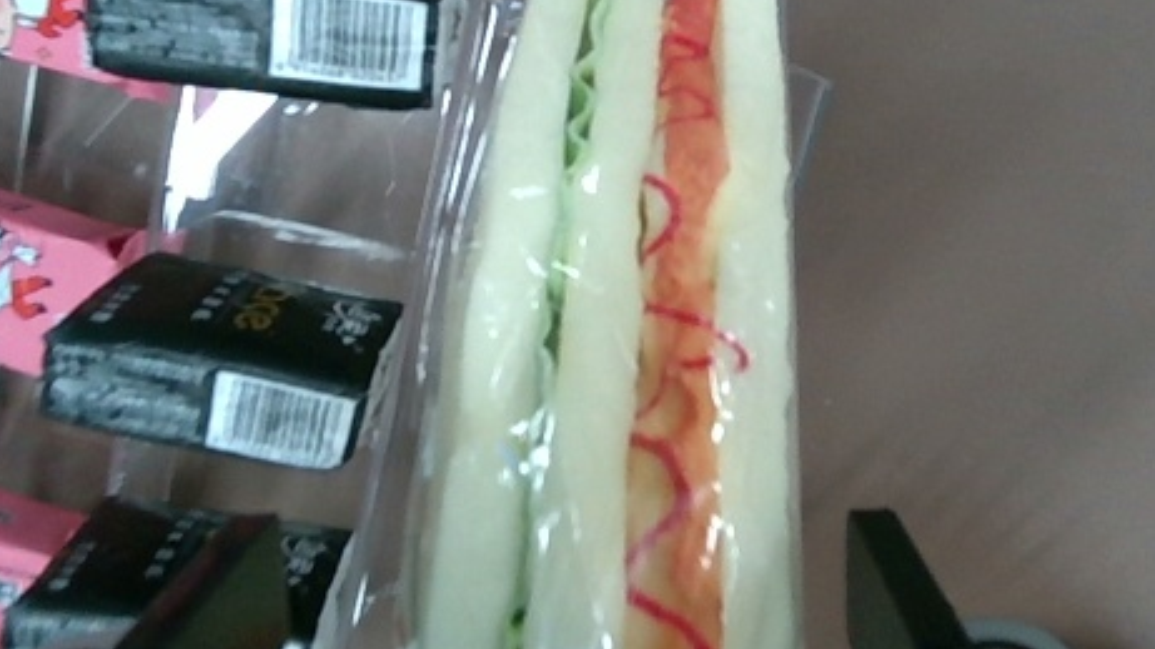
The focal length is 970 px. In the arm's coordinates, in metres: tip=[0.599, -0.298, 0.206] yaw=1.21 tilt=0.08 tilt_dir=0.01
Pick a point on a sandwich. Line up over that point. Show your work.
Sandwich: pixel (632, 367)
Spot straight below the gripper: (574, 520)
Error right in the picture ≈ 0.010 m
Error up in the picture ≈ 0.027 m
Picture right, in the arm's axes = (cos(yaw), sin(yaw)) = (cos(1.21), sin(1.21)) = (0.353, 0.936)
Picture up, in the arm's axes = (-sin(yaw), cos(yaw)) = (-0.936, 0.353)
Move = error right × picture right + error up × picture up = 0.010 × (0.353, 0.936) + 0.027 × (-0.936, 0.353) = (-0.022, 0.019) m
Target = tip + move = (0.599, -0.298) + (-0.022, 0.019) = (0.577, -0.279) m
Distance to move = √((-0.022)² + 0.019²) = 0.029 m
Already lined up (within 0.02 m)? 0.029 ≥ 0.02, so no
